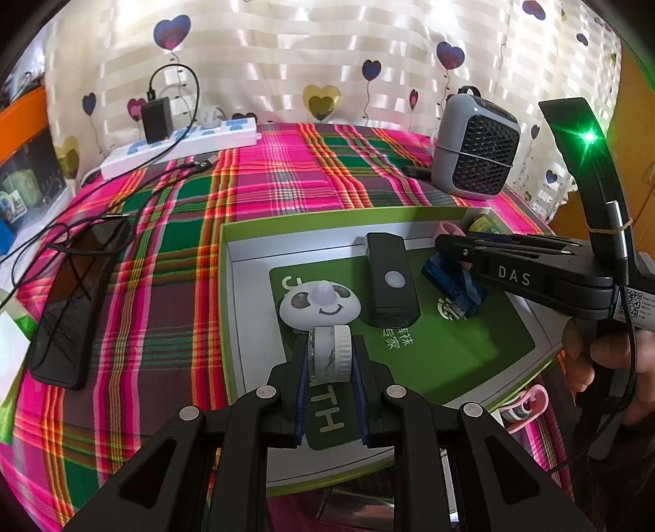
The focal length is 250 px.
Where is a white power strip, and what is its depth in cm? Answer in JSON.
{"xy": [183, 146], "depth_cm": 27.3}
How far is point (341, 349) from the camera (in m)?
0.106
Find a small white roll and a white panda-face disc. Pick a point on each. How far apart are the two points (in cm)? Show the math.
Small white roll: pixel (330, 362), depth ≈ 10.6 cm
White panda-face disc: pixel (319, 305), depth ≈ 12.8 cm
Difference in the image plane ≈ 2.3 cm
Depth difference = 12.8 - 10.6 = 2.2 cm
Straight-line distance = √(difference in the image plane² + depth difference²) = √(2.3² + 2.2²) = 3.2 cm
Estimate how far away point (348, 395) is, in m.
0.120
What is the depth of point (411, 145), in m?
0.388
